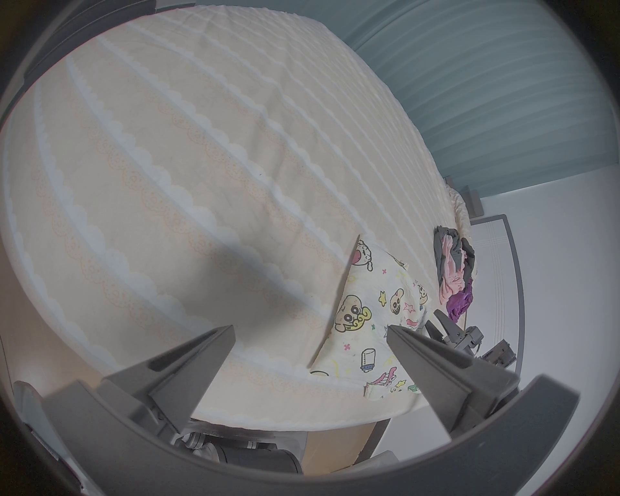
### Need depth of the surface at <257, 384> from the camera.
13.2 cm

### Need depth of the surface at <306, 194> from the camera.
20.7 cm

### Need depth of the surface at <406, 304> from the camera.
26.6 cm

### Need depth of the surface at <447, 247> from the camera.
51.7 cm

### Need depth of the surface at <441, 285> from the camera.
49.8 cm

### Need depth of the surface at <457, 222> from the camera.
91.7 cm

